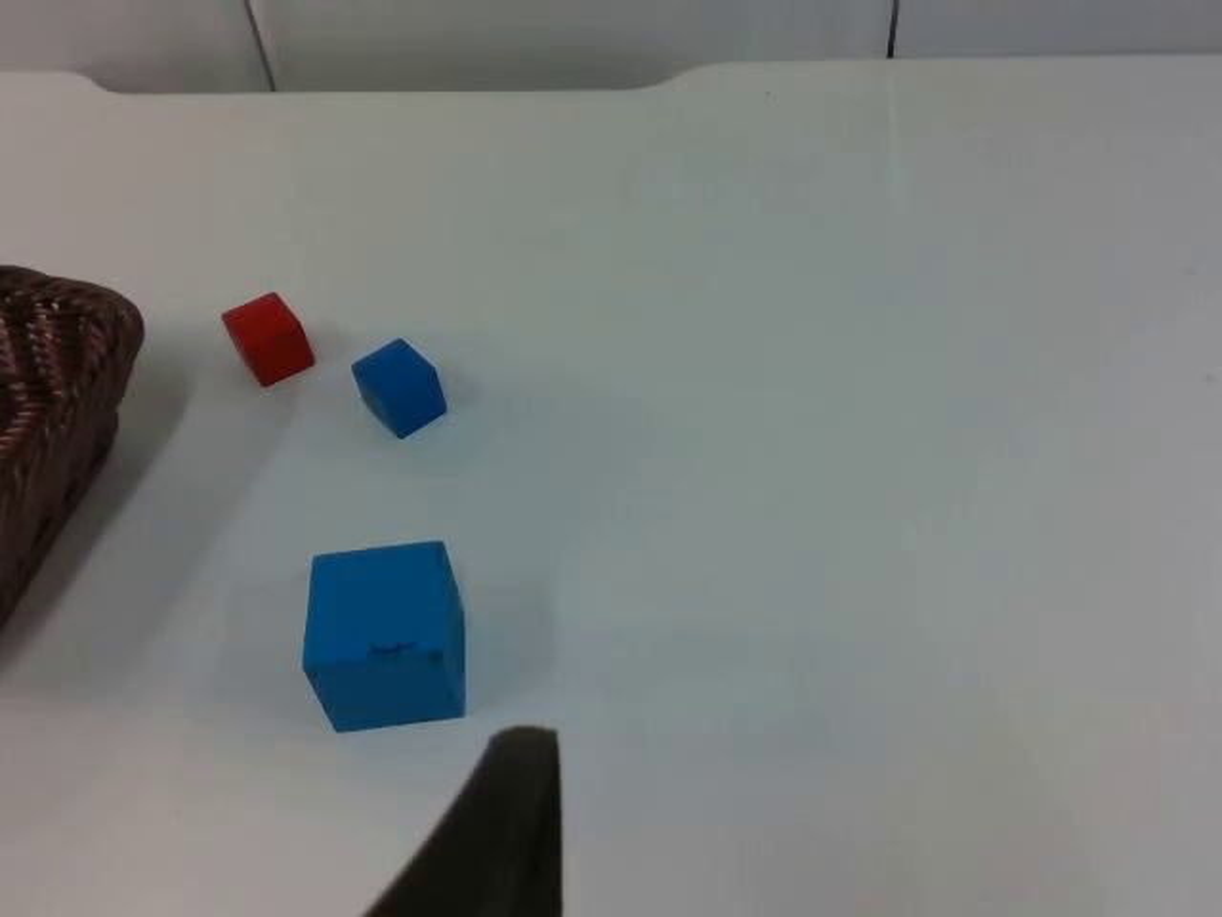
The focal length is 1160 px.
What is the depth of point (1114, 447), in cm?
50.8
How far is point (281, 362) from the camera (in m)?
0.565
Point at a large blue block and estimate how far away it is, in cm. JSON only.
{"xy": [384, 635], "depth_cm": 41.1}
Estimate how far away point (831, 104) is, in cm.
69.9
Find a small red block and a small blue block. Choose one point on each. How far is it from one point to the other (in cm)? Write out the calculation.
Small red block: at (270, 339), depth ≈ 55.3 cm
Small blue block: at (400, 384), depth ≈ 52.5 cm
Offset across the image ≈ 7.0 cm
Depth offset = 55.3 − 52.5 = 2.8 cm
Straight-line distance = √(offset across the image² + depth offset²) = √(7.0² + 2.8²) = 7.5 cm
